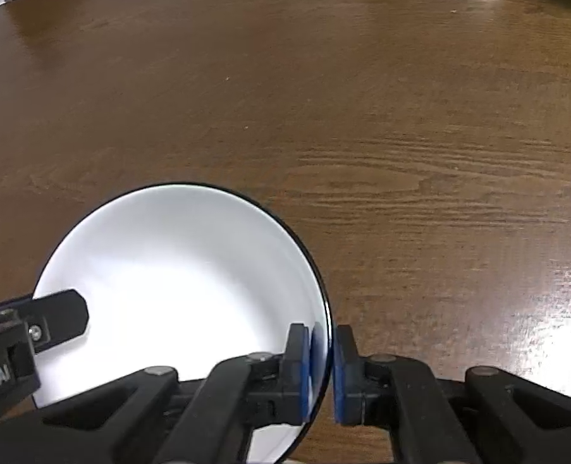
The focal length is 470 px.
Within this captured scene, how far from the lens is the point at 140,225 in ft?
0.55

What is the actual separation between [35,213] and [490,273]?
14.85 inches

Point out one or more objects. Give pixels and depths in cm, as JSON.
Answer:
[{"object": "desk", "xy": [380, 98], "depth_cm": 37.1}]

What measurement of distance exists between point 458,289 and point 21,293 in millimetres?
340

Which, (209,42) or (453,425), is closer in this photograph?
(453,425)

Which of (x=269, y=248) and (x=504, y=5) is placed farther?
(x=504, y=5)

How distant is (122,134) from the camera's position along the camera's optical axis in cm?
40.5

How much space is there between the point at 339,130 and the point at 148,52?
23.3 centimetres

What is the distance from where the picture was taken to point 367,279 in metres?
0.31

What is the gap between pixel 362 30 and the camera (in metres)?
0.41

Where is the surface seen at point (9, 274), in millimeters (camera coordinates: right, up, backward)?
(-242, -37, -361)

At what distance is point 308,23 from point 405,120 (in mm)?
155

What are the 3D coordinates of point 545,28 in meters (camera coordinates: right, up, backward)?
(0.254, 0.202, -0.383)

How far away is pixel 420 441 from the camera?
0.208 feet

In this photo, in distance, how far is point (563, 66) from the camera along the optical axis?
1.175 feet

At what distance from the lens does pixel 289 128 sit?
0.37 metres

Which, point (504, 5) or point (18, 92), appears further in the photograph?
point (18, 92)

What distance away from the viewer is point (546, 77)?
0.36 m
